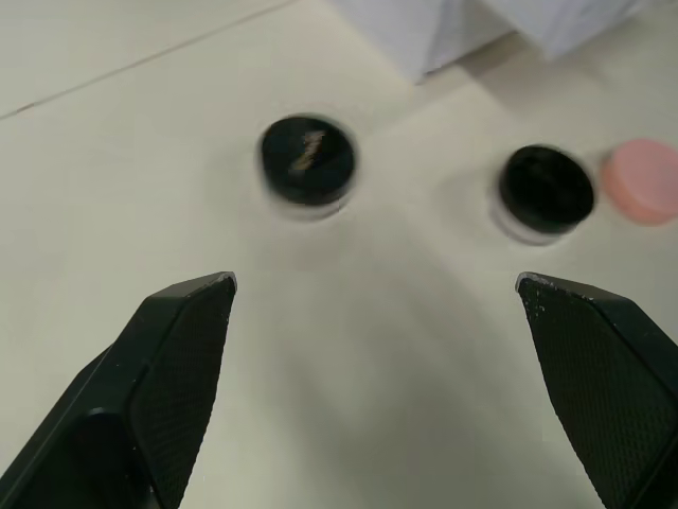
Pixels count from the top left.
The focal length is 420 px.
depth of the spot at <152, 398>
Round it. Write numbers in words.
six centimetres
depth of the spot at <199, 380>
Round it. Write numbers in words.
eight centimetres
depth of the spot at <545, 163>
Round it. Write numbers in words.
twenty-two centimetres
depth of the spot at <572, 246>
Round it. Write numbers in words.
twenty-three centimetres
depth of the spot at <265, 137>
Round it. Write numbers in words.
twenty-two centimetres
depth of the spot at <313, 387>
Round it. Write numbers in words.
sixteen centimetres
